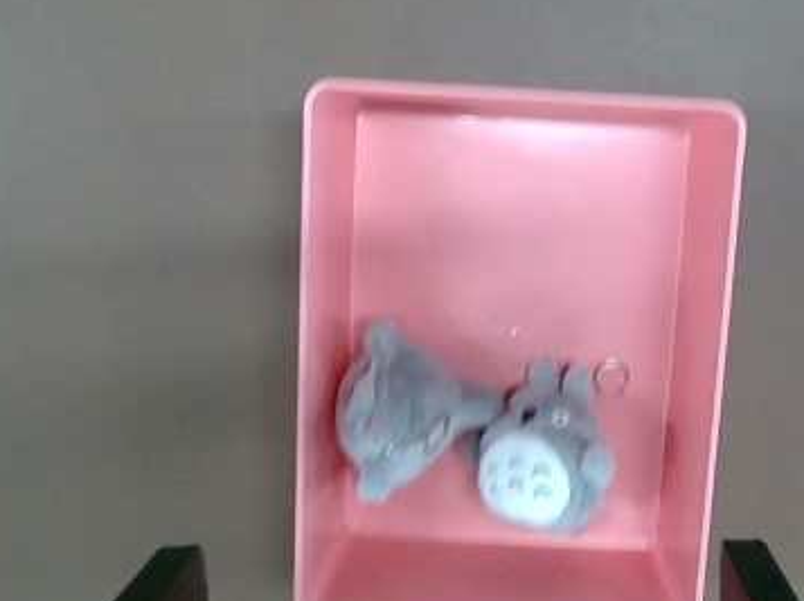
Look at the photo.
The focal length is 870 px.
Compute the distance between the fingertips and the grey plush toy at [404, 406]. Report lengths in millimetres. Digits only. 368
